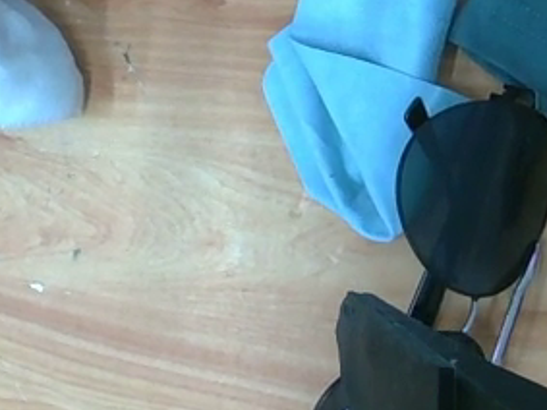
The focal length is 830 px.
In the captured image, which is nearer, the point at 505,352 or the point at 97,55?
the point at 505,352

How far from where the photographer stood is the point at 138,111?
0.323 metres

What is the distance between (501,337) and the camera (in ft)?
0.932

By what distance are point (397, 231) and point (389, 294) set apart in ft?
0.098

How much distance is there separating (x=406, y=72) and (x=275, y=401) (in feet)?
0.423

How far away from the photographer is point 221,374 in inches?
12.65

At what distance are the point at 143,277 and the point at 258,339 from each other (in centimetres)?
5.2

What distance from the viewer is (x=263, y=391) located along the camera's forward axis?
1.038 feet

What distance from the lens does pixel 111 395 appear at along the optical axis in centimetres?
33.8

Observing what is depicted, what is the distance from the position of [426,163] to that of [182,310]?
116 millimetres

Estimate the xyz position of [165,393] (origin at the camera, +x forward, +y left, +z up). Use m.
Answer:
(0.330, 0.044, -0.075)

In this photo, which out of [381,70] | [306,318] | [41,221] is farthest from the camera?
[41,221]

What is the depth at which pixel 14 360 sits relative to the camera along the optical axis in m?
0.352

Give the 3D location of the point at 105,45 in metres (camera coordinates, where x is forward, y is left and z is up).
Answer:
(0.325, 0.067, 0.063)

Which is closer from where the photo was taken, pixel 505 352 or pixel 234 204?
pixel 505 352

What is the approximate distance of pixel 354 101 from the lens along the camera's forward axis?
0.284 metres

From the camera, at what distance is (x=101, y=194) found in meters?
0.332

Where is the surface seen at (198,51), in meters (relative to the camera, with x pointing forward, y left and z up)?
(0.313, 0.029, 0.058)

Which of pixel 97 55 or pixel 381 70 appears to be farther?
pixel 97 55

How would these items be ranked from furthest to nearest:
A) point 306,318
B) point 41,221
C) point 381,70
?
point 41,221, point 306,318, point 381,70

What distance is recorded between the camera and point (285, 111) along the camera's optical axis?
303 millimetres

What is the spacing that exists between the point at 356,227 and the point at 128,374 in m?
0.115
